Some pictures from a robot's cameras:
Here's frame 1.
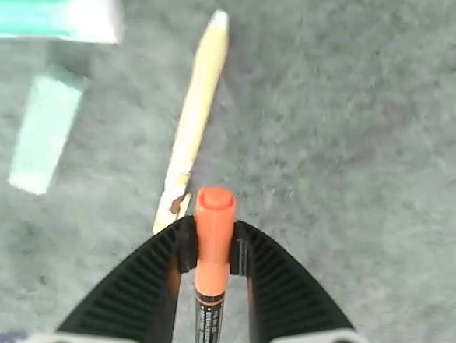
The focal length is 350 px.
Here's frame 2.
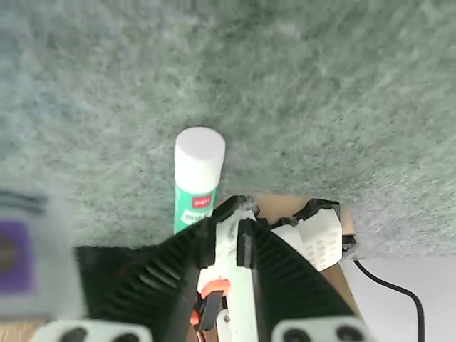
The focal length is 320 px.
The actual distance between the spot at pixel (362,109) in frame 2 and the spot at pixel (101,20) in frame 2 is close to 4.3 inches.
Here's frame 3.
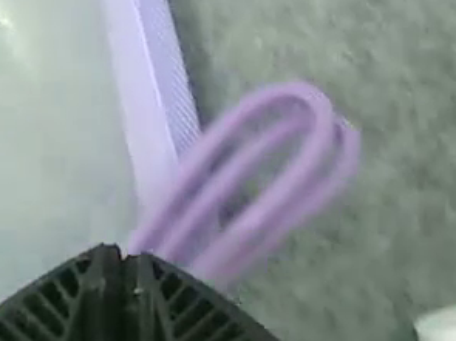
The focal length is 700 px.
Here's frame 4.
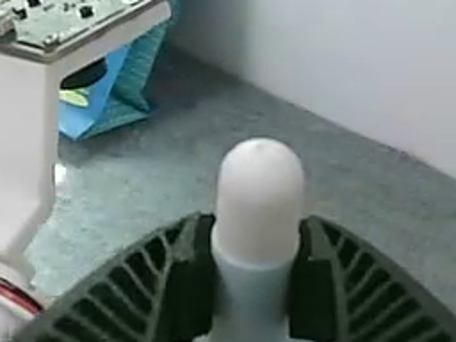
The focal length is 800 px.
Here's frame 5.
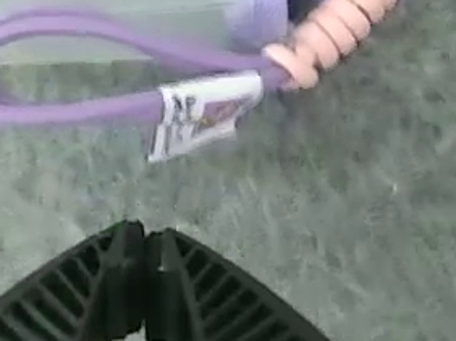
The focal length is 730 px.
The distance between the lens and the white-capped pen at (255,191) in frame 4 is 4.6 inches.
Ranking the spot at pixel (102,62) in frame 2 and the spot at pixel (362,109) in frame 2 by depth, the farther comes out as the spot at pixel (362,109) in frame 2.
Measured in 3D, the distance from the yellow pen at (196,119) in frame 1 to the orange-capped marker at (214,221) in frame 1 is 2.6 inches.
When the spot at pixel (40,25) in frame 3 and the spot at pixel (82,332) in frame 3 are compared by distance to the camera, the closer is the spot at pixel (82,332) in frame 3.
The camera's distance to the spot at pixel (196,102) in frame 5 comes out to 7.2 inches.
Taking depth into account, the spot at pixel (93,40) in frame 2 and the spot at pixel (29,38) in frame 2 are 0.7 inches apart.
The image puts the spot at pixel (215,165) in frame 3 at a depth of 7.2 inches.
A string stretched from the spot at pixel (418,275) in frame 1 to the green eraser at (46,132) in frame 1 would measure 8.8 inches.
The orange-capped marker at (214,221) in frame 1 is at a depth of 4.7 inches.
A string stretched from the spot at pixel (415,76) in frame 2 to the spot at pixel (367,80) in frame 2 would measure 0.8 inches.
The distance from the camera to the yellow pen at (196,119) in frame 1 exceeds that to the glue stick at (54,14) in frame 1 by 1.2 inches.
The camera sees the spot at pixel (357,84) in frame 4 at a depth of 24.8 inches.
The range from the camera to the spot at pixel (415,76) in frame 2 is 5.2 inches.
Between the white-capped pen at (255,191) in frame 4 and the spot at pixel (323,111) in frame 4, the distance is 22.1 inches.
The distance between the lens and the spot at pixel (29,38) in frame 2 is 3.7 inches.
